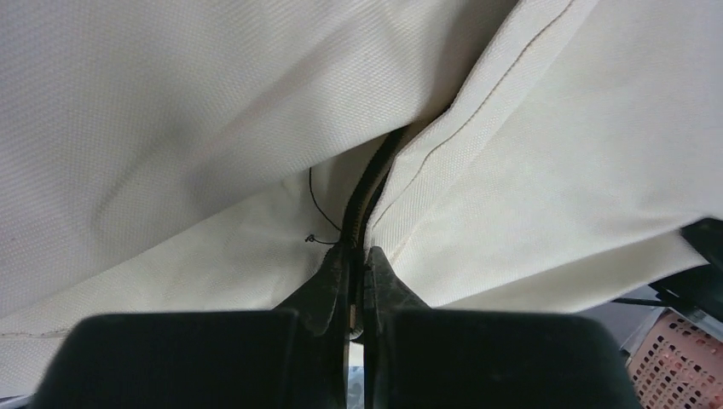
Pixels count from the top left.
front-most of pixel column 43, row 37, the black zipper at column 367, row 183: Pixel column 43, row 37
